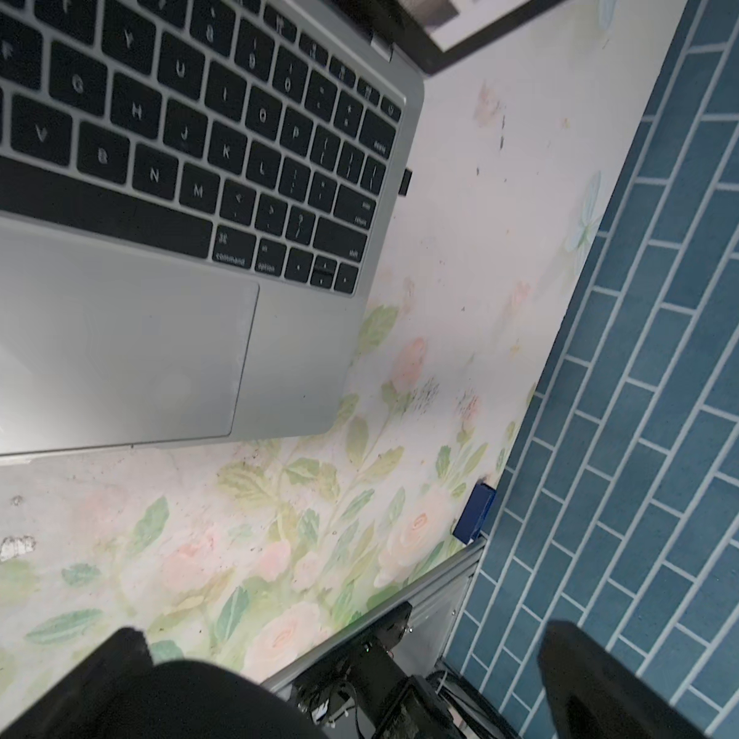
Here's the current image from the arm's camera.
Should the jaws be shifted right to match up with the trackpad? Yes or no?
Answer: no
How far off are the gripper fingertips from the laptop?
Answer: 16.7 centimetres.
